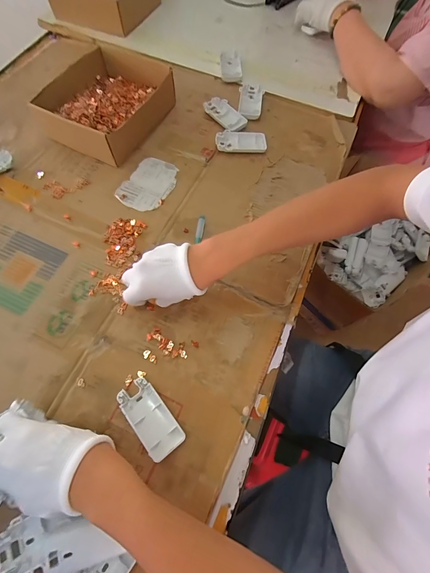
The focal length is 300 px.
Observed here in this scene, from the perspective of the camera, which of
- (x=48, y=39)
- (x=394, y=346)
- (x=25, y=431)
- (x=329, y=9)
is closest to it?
(x=25, y=431)

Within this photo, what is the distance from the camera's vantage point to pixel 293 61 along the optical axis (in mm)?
667

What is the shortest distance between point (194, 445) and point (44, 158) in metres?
0.546

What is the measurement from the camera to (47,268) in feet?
1.477

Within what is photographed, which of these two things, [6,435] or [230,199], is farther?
[230,199]

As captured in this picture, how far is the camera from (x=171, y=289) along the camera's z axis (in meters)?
0.364

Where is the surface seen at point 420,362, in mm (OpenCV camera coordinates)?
(210, 78, 304)

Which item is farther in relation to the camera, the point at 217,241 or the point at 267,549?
the point at 267,549

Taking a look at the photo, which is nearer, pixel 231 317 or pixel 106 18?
pixel 231 317

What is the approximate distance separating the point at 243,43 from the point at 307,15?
155 millimetres

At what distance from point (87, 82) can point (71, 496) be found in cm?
68.3

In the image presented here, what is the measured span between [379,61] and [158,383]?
2.363 ft

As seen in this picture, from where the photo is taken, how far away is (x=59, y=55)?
674 millimetres

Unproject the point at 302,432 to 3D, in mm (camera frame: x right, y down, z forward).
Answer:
(155, 258, 526)

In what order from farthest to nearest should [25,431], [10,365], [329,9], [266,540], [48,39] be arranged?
[48,39], [329,9], [266,540], [10,365], [25,431]

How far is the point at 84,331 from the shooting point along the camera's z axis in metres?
0.413

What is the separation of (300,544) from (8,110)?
0.916 m

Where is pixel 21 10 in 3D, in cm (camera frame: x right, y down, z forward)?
(-56.6, -80.9, 86.0)

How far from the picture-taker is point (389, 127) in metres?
0.710

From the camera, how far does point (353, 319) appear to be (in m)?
0.689

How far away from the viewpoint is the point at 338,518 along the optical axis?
0.377m

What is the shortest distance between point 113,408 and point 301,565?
1.084ft

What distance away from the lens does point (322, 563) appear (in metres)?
0.409
